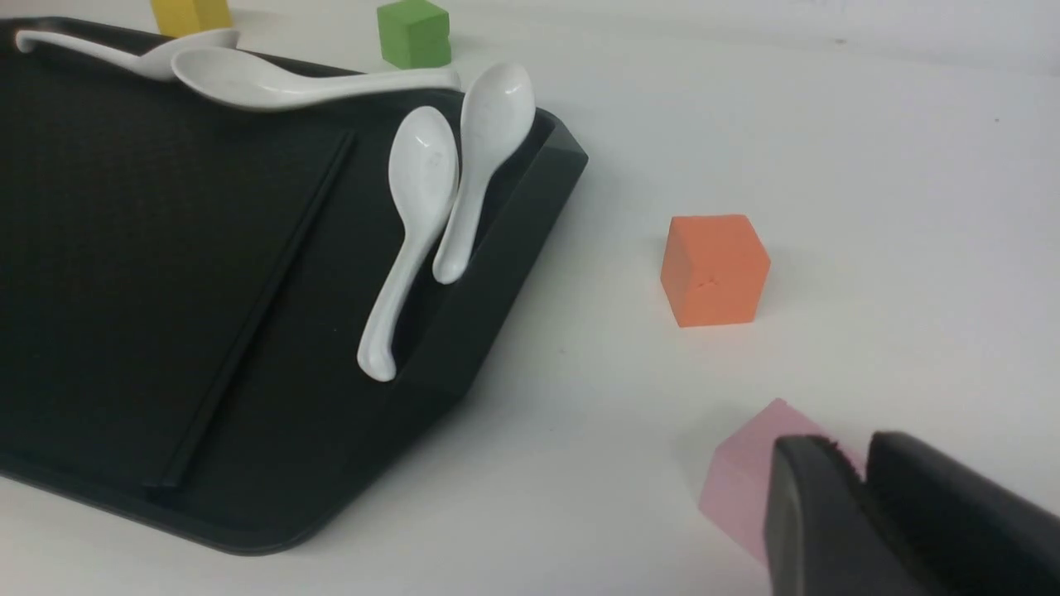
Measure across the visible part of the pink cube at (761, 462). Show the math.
Physical size ≈ 4.7 cm
Edges: (728, 534), (789, 405)
Apparent size = √((789 - 728)² + (534 - 405)²) = 143 px
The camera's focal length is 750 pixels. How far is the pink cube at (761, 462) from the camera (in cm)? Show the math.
Distance from the camera = focal length · physical size / apparent size = 750 · 4.7 / 143 = 24.7 cm
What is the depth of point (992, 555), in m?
0.088
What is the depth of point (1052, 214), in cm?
38.6
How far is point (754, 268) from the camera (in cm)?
30.2
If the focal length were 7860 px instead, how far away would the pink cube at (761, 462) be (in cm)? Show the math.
Distance from the camera = focal length · physical size / apparent size = 7860 · 4.7 / 143 = 258.3 cm
